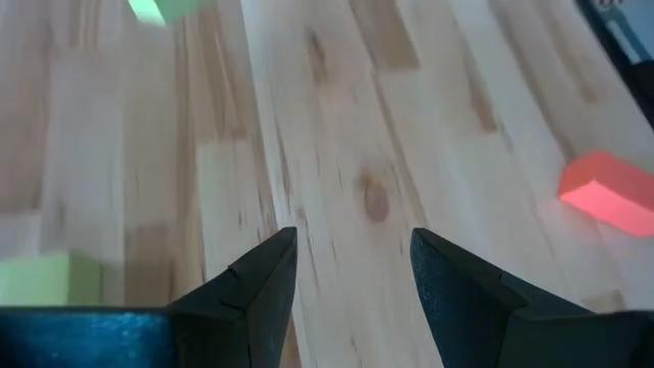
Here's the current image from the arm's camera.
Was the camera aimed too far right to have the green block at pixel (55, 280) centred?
Yes.
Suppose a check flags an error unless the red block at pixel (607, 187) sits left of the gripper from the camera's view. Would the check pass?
No.
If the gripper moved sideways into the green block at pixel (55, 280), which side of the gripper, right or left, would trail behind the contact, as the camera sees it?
Right.
